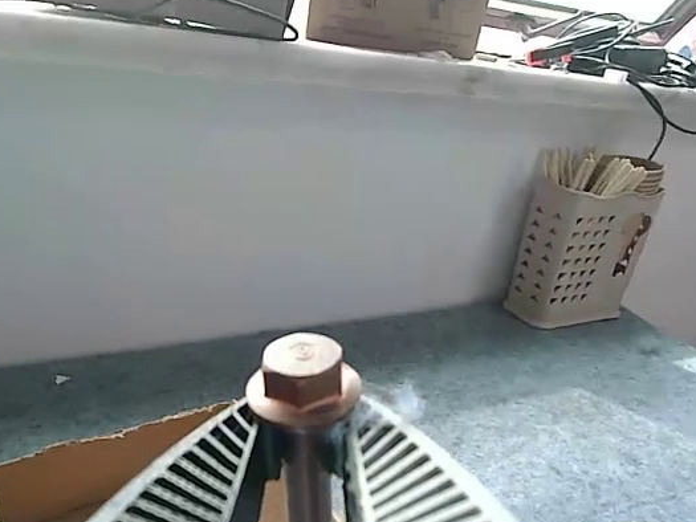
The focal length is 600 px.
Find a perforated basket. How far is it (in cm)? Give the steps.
Position in the image: (577, 244)
Edges: (564, 325), (597, 196)
Apparent size = sqrt((597 - 564)^2 + (325 - 196)^2) = 133 px
True size: about 15.3 cm
Distance = focal length * true size / apparent size = 600 * 15.3 / 133 = 69.0 cm
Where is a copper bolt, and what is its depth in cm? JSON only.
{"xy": [306, 500], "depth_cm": 12.5}
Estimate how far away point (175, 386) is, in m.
0.488
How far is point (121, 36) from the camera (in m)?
0.407
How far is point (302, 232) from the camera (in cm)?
55.9
